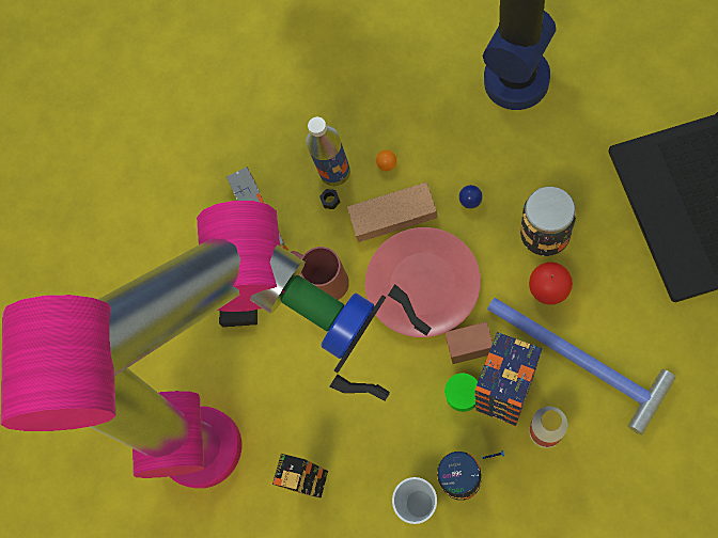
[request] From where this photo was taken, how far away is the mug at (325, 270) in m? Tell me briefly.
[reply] Estimated at 1.47 m.
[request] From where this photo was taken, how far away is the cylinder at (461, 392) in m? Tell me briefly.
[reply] Estimated at 1.34 m.
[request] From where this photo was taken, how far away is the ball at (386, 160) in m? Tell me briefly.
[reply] Estimated at 1.49 m.
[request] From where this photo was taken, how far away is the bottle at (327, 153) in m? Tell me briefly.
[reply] Estimated at 1.41 m.
